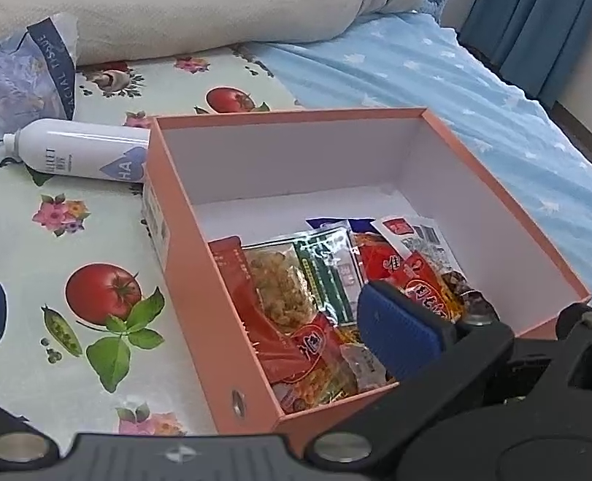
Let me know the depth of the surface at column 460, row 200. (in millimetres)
Around 604 millimetres
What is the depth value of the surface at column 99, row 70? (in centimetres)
Around 69.7 centimetres
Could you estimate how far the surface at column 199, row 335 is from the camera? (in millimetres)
Around 422 millimetres
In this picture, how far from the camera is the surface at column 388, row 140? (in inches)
Around 25.0 inches
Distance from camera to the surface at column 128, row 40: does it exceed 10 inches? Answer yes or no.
Yes
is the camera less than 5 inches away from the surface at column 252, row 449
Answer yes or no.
Yes
